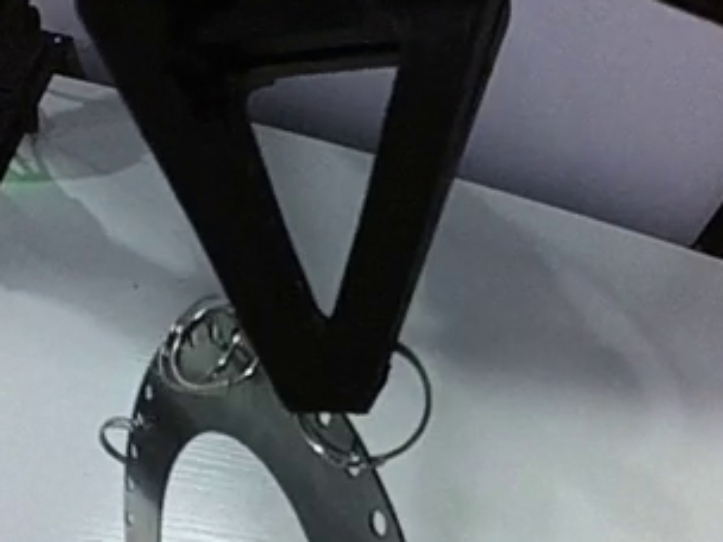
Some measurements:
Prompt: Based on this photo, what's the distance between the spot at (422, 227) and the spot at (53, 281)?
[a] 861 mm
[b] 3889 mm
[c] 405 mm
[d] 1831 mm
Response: c

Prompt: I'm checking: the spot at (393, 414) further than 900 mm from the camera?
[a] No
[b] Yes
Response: a

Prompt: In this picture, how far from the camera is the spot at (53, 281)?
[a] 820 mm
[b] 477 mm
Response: b

